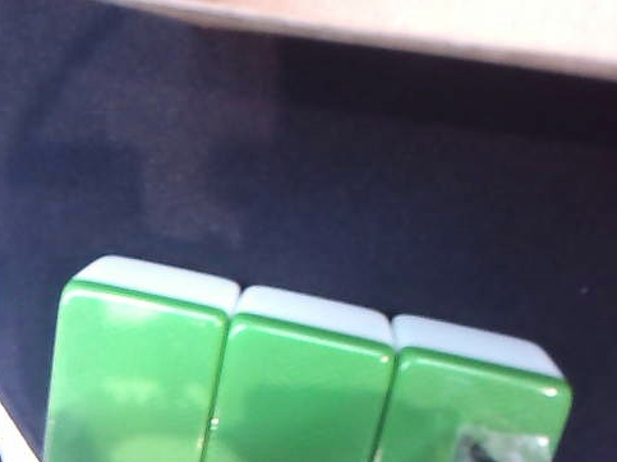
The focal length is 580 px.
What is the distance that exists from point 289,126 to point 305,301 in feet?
0.12

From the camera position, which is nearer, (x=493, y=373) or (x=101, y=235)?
(x=493, y=373)

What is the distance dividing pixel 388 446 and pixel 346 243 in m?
0.04

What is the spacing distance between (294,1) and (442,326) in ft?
0.24

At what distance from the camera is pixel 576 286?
0.421ft

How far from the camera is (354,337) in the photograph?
0.11 metres

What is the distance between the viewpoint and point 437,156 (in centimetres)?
12.3

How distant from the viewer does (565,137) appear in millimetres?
120

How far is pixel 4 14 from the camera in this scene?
120 millimetres

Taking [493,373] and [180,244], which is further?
[180,244]

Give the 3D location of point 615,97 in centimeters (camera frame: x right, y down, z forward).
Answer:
(6.0, -2.6, 11.7)

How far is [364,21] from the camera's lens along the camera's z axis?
0.378ft

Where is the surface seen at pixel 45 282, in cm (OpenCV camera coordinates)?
(-6.2, 1.2, 13.5)

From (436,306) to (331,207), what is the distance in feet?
0.11

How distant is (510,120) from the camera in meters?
0.12

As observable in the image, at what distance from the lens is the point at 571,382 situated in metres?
0.13

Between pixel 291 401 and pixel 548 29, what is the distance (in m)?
0.09

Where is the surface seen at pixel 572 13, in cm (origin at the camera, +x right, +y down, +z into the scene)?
(5.0, -4.1, 11.2)

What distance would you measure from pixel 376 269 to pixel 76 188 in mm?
70

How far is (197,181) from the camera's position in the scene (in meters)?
0.13
